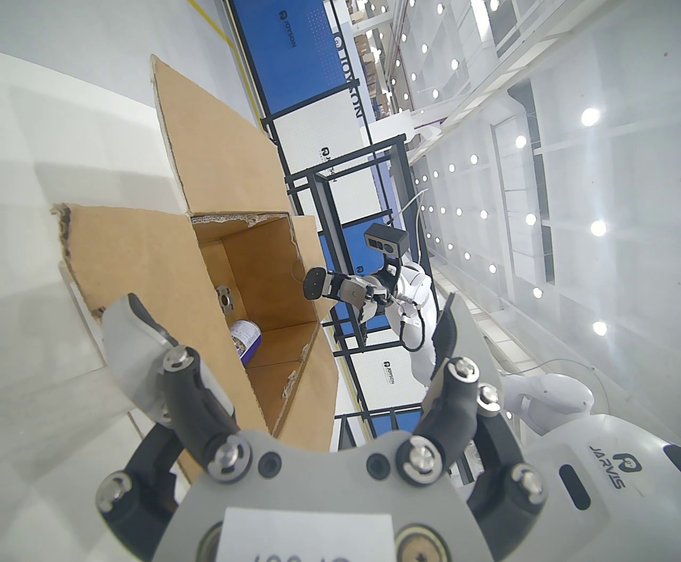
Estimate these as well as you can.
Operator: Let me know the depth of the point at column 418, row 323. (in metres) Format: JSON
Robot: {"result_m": 0.473}
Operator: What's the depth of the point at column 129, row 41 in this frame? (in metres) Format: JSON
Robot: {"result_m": 1.190}
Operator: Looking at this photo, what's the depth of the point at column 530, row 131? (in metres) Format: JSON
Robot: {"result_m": 3.945}
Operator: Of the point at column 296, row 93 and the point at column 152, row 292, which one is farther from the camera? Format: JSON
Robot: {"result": "point at column 296, row 93"}
